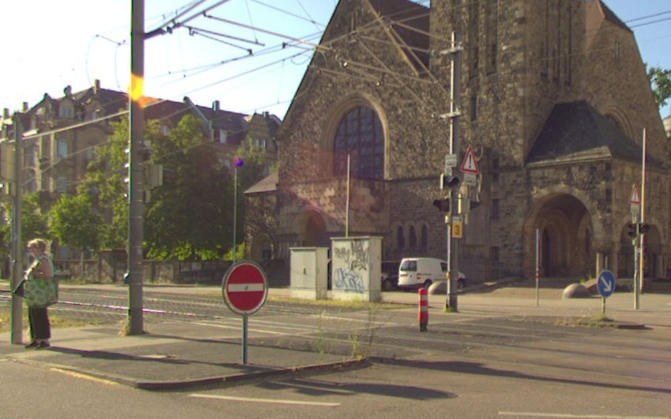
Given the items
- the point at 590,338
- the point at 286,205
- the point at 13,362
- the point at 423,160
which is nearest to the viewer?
the point at 13,362

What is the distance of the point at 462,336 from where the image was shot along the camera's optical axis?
46.1 feet

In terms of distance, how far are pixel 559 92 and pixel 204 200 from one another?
95.8 feet

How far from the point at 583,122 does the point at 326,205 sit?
16481mm

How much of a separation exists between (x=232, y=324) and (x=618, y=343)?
879cm

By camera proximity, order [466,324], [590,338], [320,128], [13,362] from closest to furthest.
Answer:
[13,362] < [590,338] < [466,324] < [320,128]

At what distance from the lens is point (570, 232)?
1800 inches

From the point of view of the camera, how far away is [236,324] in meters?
17.7

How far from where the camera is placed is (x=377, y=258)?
24663 mm

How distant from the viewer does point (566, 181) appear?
132ft

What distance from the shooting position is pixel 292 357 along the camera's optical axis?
1042 cm

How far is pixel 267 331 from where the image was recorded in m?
15.5

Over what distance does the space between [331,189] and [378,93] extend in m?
7.37

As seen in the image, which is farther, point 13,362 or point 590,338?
point 590,338

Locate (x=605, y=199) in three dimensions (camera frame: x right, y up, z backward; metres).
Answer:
(13.91, 0.50, -38.50)

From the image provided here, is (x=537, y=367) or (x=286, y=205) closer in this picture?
(x=537, y=367)

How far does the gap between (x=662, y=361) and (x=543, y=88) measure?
1412 inches

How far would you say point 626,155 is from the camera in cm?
4085

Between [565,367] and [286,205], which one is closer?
[565,367]

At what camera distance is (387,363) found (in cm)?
1028

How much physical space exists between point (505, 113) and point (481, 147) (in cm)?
247

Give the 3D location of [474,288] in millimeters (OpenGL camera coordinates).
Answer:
(7451, -4100, -40120)

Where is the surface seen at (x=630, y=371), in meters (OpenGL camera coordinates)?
(3.71, -1.97, -9.28)
